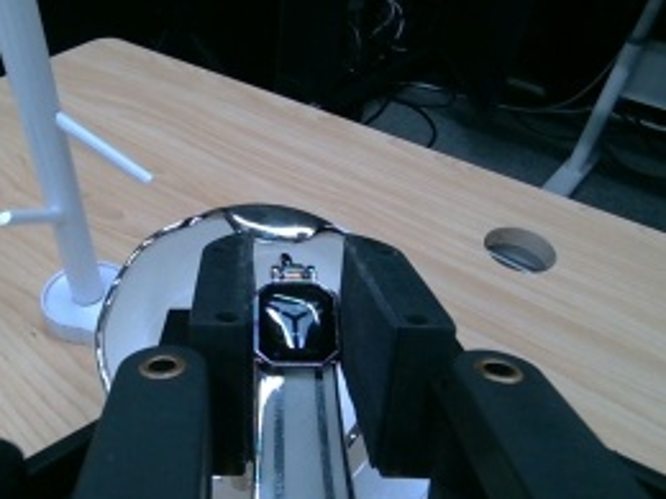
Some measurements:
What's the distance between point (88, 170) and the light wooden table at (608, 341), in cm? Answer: approximately 40.5 cm
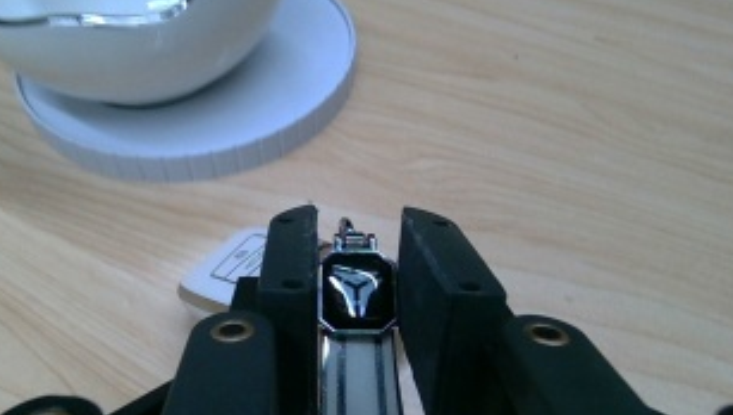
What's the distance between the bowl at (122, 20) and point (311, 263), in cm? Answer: approximately 12.9 cm
